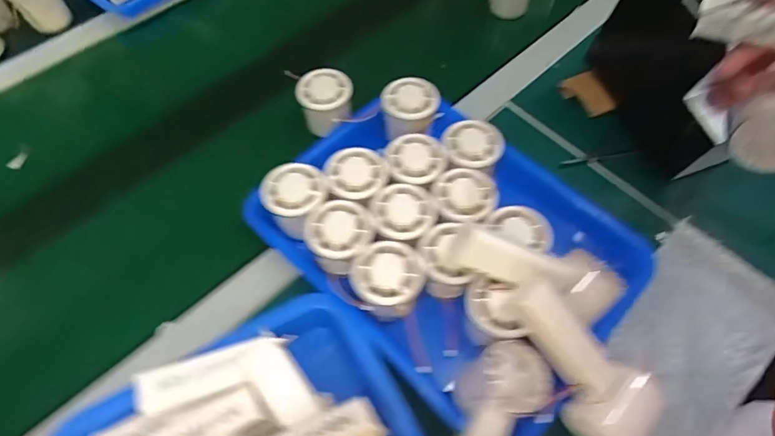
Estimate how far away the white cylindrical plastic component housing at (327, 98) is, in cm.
51.4
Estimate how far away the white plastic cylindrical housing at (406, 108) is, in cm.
50.1
